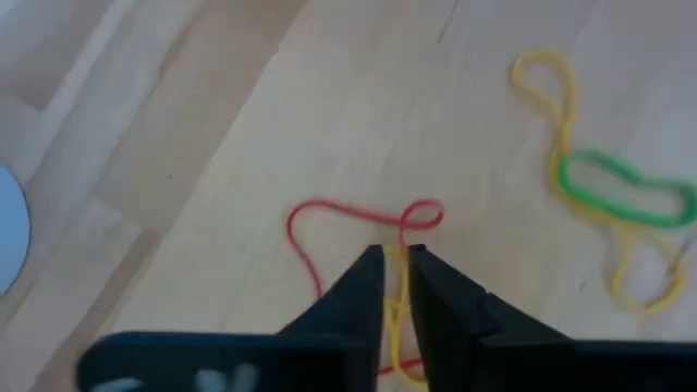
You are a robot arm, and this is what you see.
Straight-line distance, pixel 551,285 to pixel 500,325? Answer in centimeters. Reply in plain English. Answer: The vector from pixel 551,285 to pixel 500,325 has a length of 14.2 cm.
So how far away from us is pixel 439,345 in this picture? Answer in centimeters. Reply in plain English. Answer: The estimated depth of pixel 439,345 from the camera is 7.4 cm.
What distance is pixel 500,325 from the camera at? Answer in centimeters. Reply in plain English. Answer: Along the camera's viewing axis, pixel 500,325 is 6.0 cm out.
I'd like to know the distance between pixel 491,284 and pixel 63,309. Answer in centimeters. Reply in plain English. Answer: The direct distance between pixel 491,284 and pixel 63,309 works out to 21.7 cm.
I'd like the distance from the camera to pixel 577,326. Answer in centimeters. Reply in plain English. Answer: Pixel 577,326 appears at a camera distance of 17.6 cm.
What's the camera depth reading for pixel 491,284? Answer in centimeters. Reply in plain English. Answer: Looking through the camera, pixel 491,284 is about 17.8 cm away.
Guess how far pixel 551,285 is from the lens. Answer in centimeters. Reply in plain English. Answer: Pixel 551,285 is at a depth of 17.8 cm.
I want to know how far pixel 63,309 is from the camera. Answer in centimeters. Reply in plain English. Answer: The camera sees pixel 63,309 at a depth of 17.7 cm.
